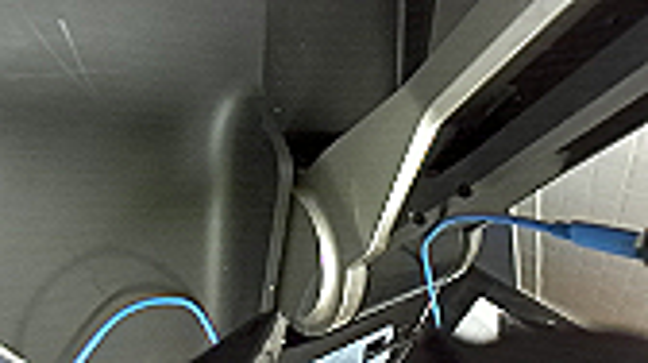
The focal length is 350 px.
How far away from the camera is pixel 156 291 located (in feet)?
0.80

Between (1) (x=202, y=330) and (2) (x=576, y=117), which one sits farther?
(1) (x=202, y=330)

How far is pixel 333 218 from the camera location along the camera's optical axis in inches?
8.89

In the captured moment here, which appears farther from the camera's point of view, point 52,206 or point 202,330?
point 202,330

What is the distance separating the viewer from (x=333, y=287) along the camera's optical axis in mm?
227

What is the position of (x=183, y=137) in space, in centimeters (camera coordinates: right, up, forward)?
(-9.1, 3.7, 23.2)

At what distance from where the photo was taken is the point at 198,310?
263 millimetres

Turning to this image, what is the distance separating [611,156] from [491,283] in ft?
1.92

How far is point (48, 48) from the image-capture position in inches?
7.08

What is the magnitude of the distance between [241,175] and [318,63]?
0.454ft

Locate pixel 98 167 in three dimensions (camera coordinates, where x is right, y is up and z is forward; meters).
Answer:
(-0.133, 0.014, 0.206)

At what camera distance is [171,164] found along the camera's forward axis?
0.23 meters

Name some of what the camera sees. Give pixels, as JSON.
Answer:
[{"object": "blue cable", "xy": [464, 222]}]

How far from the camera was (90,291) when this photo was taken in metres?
0.22

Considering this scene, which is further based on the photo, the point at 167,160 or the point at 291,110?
the point at 291,110

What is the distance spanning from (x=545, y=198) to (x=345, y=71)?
4.437ft

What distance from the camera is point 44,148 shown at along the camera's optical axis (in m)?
0.19

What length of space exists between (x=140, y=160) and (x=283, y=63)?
14.3 cm
